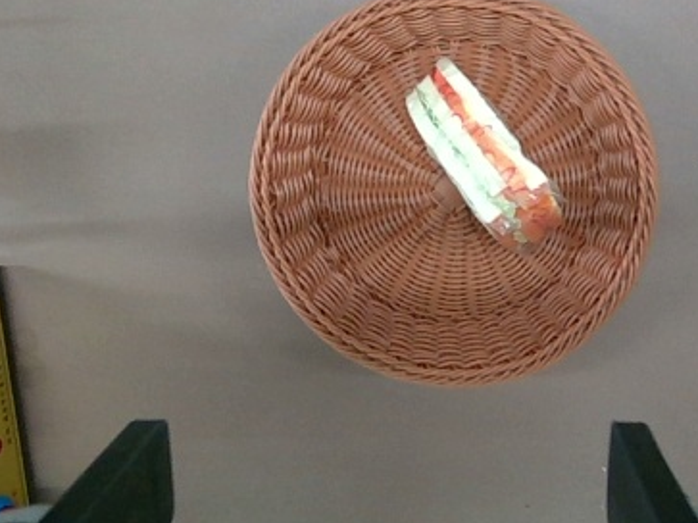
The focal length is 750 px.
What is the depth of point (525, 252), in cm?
58.7
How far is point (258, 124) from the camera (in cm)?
58.7
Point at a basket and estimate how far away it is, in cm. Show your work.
Position in the image: (314, 224)
Edges: (249, 184), (658, 184)
Apparent span = 658 - 249 = 409 px
True span ≈ 29.5 cm
Depth = focal length × true span / apparent span = 750 × 29.5 / 409 = 54.1 cm
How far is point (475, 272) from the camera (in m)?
0.590
